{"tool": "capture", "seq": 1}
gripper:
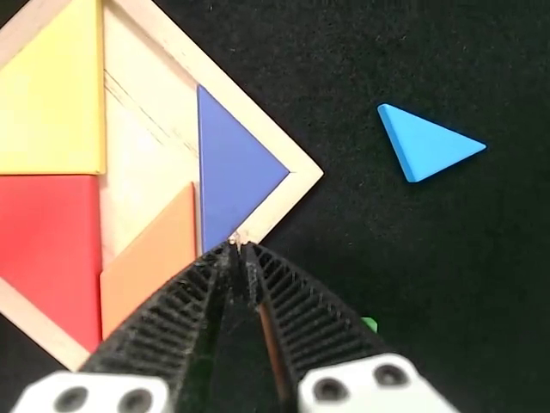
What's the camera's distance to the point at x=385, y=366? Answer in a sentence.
It's roughly 8.0 centimeters from the lens.
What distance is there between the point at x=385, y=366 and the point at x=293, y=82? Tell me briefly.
~11.1 centimeters
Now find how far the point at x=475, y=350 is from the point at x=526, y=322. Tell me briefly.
Somewhere around 2.7 centimeters.
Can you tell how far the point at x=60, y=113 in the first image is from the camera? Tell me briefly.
About 13.8 centimeters from the camera.
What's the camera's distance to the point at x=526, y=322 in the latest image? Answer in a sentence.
I'd estimate 17.1 centimeters.
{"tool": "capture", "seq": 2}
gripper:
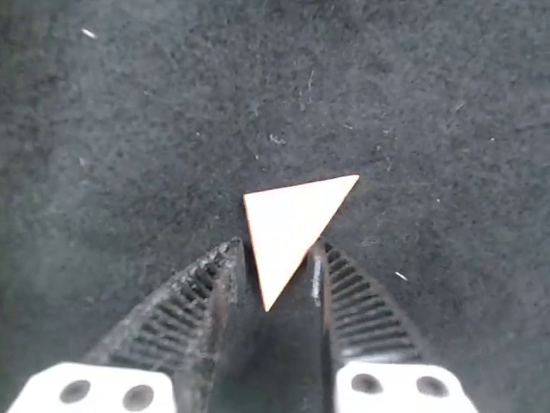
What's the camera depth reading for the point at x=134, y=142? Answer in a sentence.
I'd say 11.0 centimeters.
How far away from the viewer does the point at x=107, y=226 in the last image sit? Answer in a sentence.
I'd say 11.3 centimeters.
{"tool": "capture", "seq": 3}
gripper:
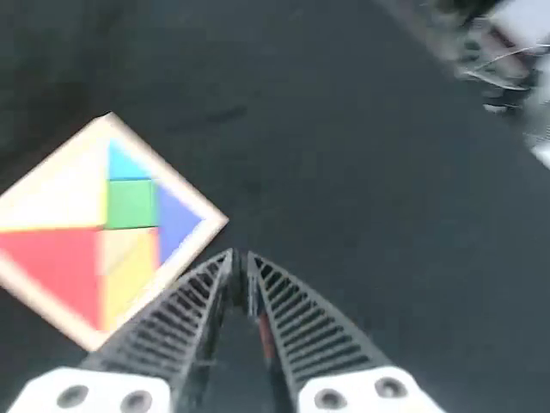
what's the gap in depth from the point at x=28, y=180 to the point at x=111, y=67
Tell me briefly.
Close to 3.9 centimeters.
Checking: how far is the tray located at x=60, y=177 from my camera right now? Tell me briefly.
26.4 centimeters, roughly.
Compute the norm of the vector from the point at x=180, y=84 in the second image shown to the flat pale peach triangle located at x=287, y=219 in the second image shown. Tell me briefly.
Just about 4.9 centimeters.
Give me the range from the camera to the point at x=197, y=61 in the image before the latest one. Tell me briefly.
Approximately 10.9 centimeters.
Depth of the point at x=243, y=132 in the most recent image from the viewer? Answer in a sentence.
It's roughly 31.8 centimeters from the lens.
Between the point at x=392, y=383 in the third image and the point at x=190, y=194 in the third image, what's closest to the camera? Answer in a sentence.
The nearer one is the point at x=392, y=383 in the third image.
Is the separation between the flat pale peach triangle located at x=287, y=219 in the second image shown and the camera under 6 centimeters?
no
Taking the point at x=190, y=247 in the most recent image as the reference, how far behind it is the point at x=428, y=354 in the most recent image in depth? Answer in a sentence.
It's 4.8 centimeters deeper.
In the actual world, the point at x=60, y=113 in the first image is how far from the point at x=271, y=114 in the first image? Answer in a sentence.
My estimate is 7.6 centimeters.
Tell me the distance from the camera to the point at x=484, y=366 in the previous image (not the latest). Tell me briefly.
13.6 centimeters.
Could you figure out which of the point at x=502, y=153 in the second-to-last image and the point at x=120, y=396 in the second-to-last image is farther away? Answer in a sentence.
The point at x=502, y=153 in the second-to-last image is further away.
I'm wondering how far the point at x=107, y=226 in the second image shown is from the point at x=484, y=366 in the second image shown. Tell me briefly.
Roughly 13.3 centimeters in a straight line.
